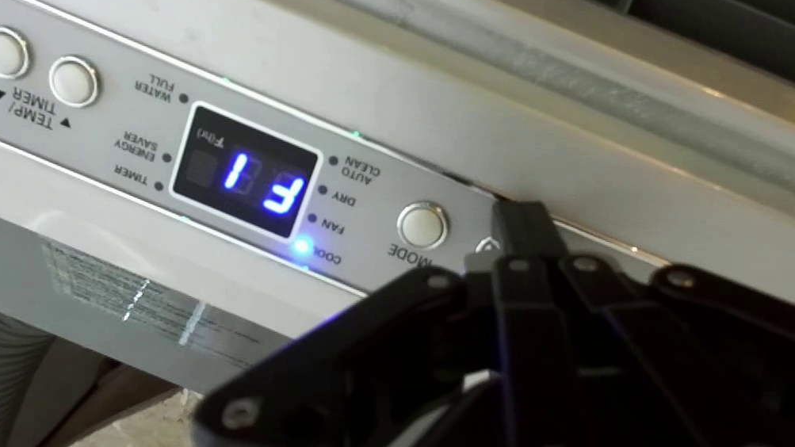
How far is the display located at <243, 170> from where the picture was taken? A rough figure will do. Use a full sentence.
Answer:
In camera coordinates, the display located at <243, 170> has a depth of 7 inches.
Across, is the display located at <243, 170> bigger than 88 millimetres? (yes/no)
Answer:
no
